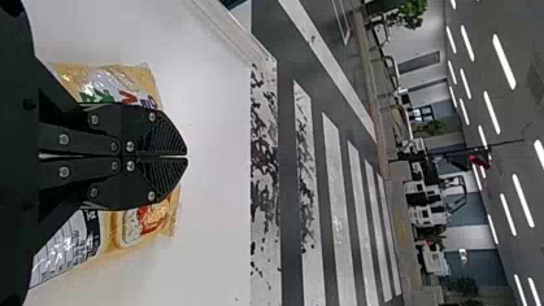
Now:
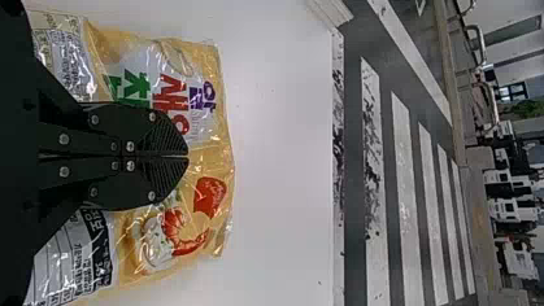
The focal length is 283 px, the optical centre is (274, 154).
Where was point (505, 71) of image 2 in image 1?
[416, 96]
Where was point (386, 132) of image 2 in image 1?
[318, 150]
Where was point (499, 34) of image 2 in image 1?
[409, 64]
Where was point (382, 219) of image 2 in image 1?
[316, 233]
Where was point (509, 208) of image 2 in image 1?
[425, 214]
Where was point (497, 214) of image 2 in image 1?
[416, 220]
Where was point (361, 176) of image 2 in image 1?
[296, 193]
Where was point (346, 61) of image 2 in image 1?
[279, 84]
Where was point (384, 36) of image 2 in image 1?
[315, 62]
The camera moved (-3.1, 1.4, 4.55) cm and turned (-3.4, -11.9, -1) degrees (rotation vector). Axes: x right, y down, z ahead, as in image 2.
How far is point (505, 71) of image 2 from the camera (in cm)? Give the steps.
Same point in image 1: (416, 96)
Lens distortion: small
Without the rotation = (416, 96) rotated by (3.4, 11.9, 1) degrees = (504, 72)
Disparity in x = 504 − 505 = -1 px, too small to triangulate
Depth by eye ≈ 1030.1 cm
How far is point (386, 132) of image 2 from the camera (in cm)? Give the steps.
Same point in image 1: (318, 150)
Lens distortion: small
Without the rotation = (318, 150) rotated by (3.4, 11.9, 1) degrees = (382, 134)
Disparity in x = 382 − 386 = -4 px, too small to triangulate
Depth by eye ≈ 278.1 cm
